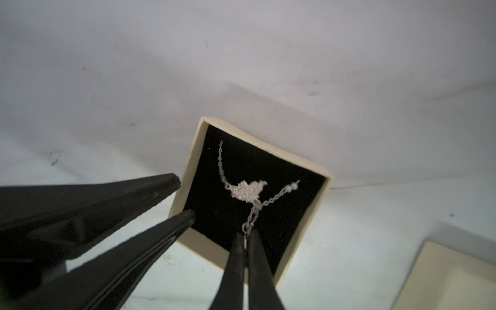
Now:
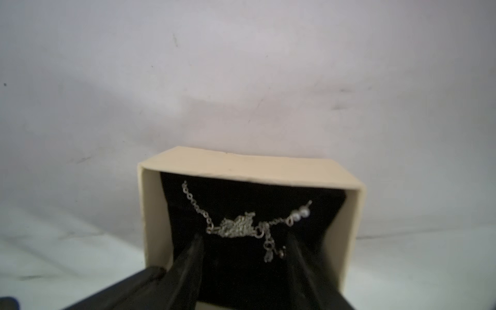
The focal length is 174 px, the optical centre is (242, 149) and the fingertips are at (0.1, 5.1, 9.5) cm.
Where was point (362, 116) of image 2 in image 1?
[327, 101]
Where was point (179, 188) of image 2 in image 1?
[215, 145]
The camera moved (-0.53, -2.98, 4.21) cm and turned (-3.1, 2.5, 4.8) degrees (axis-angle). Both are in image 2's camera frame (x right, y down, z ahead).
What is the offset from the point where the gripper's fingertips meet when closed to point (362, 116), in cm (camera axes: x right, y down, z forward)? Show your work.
Same point in image 1: (327, 101)
Lens distortion: small
Corrected for the turn = (327, 101) rotated by (3.1, -2.5, -4.8) degrees = (315, 85)
Parallax in x = 315 - 362 = -47 px
Pixels from centre = 315 - 242 = 73 px
Depth = (focal length · move right - pixels from centre · move ahead) / parallax = (174 · (-0.53) - 73 · 4.21) / (-47) = (-92.22 - 307.33) / (-47) = -399.55 / (-47) = 8.5 cm
Right of the camera = (x - centre x) · depth / focal length = (362 - 242) · 8.5 / 174 = 5.9 cm
Down from the camera = (y - centre y) · depth / focal length = (116 - 149) · 8.5 / 174 = -1.6 cm
From the fingertips = (right, down, depth) - fingertips = (5.9, -1.6, 8.5) - (0.1, 5.1, 9.5) = (5.8, -6.7, -1.0) cm
Would closing now pinch that exact spot? no
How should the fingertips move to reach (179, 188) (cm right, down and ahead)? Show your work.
Same point in image 1: (215, 145)
Lens distortion: small
Corrected for the turn = (215, 145) rotated by (3.1, -2.5, -4.8) degrees = (206, 138)
Parallax in y = 138 - 188 = -50 px
Pixels from centre = 138 - 149 = -11 px
Depth = (focal length · move down - pixels from centre · move ahead) / parallax = (174 · (-2.98) - (-11) · 4.21) / (-50) = (-518.52 - (-46.31)) / (-50) = -472.21 / (-50) = 9.4 cm
Right of the camera = (x - centre x) · depth / focal length = (179 - 242) · 9.4 / 174 = -3.4 cm
Down from the camera = (y - centre y) · depth / focal length = (188 - 149) · 9.4 / 174 = 2.1 cm
From the fingertips = (right, down, depth) - fingertips = (-3.4, 2.1, 9.4) - (0.1, 5.1, 9.5) = (-3.5, -3.0, -0.1) cm
Would closing now pinch that exact spot? no
